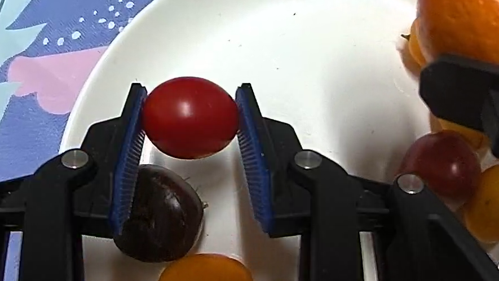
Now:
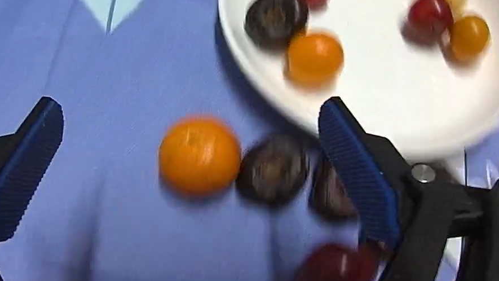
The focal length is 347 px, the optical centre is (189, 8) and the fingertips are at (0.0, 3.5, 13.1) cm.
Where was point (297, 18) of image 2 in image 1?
[181, 222]
